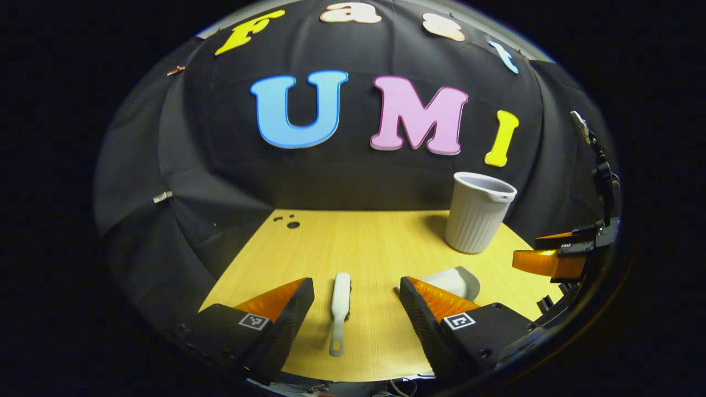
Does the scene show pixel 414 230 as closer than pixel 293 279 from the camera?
No

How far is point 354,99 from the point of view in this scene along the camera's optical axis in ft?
1.59

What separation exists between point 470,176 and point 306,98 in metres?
0.65

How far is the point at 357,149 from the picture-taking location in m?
0.60

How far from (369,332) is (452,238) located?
42.5 cm

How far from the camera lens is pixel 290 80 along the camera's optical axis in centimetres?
41.4

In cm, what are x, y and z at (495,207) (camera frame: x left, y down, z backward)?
(-41.2, 1.9, -38.7)

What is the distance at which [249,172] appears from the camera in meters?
0.64

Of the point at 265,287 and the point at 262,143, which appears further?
the point at 262,143

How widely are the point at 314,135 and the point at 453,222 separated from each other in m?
0.57

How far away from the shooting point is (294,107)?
0.48 meters

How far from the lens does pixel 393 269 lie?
0.47 m

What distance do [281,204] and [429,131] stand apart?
2.323ft

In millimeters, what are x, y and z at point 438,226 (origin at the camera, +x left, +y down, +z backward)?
(-368, 122, -685)

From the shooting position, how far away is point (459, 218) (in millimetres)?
476

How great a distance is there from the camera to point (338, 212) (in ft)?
2.77
